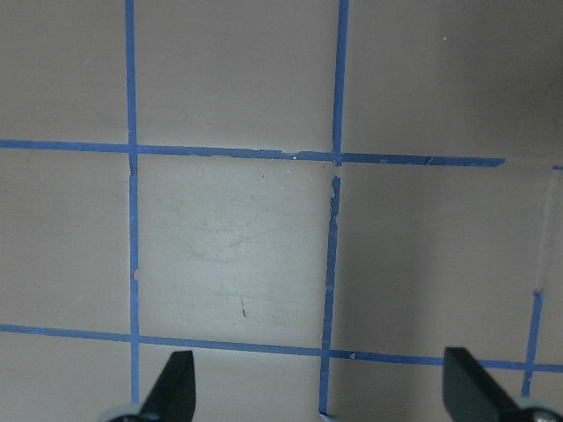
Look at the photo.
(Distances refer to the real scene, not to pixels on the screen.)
What's the length of the vector from point column 252, row 164 to point column 75, row 142? Roughly is fine.
about 8 inches
Given 27 inches, is point column 65, row 315 nearer the camera than that?
yes
How far would I have to move to get from point column 377, row 267 to point column 218, row 231 in a straight line? Roughly is fine.
about 8 inches
How far back from the lens is point column 218, row 231? Roughly is fine.
about 19 inches
From point column 65, row 315, how far is point column 389, row 62? Roughly is fine.
about 20 inches
If I'm looking through this camera, how far away is point column 389, row 62? Roughly is fine.
about 17 inches
